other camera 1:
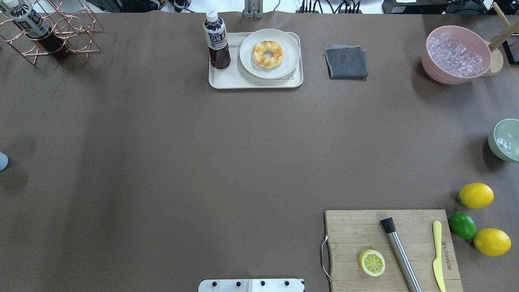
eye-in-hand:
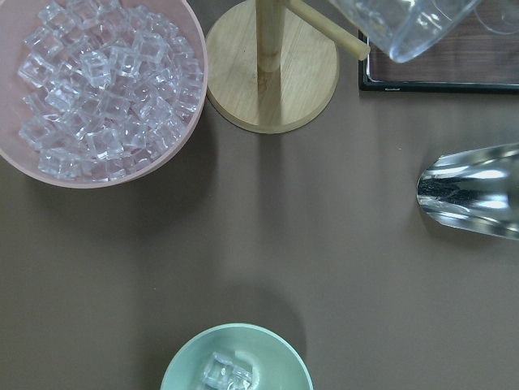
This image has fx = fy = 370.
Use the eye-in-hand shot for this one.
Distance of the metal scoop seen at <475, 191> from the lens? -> 0.379 meters.
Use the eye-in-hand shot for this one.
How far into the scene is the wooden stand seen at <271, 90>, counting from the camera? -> 0.401 meters.
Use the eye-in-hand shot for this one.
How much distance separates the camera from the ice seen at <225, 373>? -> 0.369 meters.
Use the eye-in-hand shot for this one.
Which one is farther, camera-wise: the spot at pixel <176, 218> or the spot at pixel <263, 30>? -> The spot at pixel <176, 218>.
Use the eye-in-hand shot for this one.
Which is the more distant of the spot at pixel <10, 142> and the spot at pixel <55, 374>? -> The spot at pixel <55, 374>.
